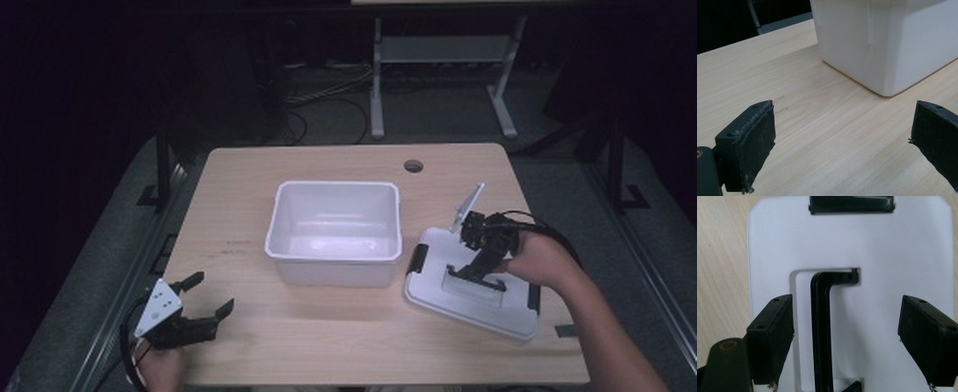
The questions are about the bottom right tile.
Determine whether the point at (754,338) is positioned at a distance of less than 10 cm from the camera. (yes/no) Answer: yes
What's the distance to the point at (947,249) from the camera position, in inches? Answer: around 6.2 in
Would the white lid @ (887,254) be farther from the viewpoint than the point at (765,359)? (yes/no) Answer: yes
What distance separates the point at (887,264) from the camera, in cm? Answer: around 15.8 cm
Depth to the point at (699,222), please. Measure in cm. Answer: around 17.7 cm
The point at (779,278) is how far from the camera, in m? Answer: around 0.157 m
